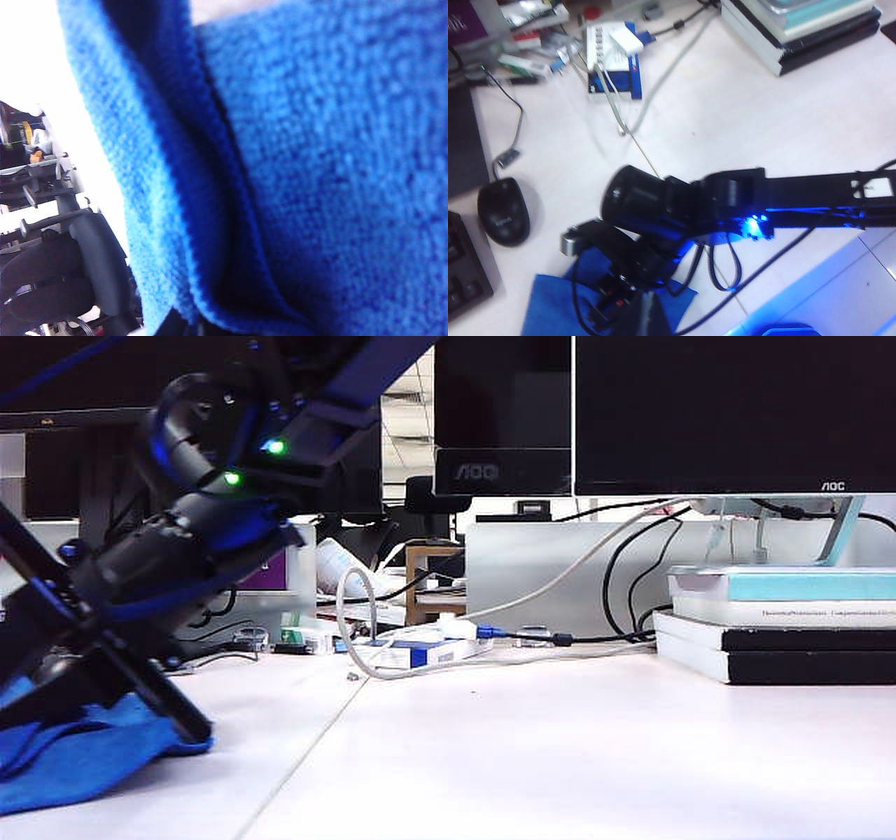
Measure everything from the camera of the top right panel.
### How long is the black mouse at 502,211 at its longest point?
roughly 10.4 cm

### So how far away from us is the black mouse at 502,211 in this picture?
roughly 45.4 cm

